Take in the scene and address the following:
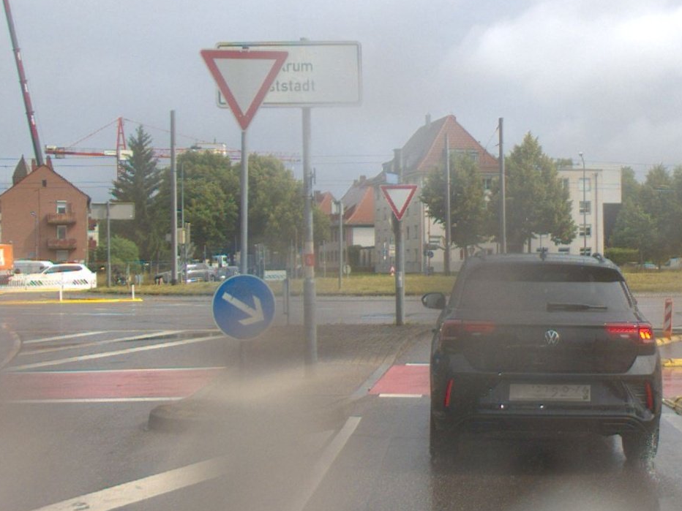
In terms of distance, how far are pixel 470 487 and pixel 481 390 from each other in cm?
65

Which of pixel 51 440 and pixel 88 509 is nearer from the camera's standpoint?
pixel 88 509

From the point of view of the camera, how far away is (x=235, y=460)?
9041 millimetres

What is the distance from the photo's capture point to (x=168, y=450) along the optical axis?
10832 millimetres

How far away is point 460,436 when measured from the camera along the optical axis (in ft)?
27.5

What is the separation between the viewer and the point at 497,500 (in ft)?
26.7

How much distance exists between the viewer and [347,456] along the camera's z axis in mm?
9080

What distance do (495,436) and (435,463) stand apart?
47cm

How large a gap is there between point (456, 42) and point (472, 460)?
800cm

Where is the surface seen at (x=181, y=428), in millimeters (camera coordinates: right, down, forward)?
(-1420, 1479, 10860)

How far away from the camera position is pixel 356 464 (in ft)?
27.7

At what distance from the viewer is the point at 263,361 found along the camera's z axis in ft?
59.3

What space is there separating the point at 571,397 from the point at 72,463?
389 cm

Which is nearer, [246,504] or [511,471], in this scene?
[246,504]

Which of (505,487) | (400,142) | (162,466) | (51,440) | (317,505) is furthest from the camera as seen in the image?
(400,142)

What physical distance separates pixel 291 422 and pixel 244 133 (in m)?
2.64

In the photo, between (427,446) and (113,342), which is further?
(113,342)

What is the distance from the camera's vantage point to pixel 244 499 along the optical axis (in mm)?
7612

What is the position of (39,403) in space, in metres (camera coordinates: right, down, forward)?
(-3.49, 1.65, 14.35)

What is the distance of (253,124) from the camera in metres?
11.3

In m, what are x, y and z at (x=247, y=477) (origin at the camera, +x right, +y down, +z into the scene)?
(-0.64, 1.48, 8.38)

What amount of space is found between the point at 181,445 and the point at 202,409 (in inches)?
16.1

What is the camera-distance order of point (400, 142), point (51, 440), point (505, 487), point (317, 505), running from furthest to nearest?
point (400, 142) → point (51, 440) → point (505, 487) → point (317, 505)
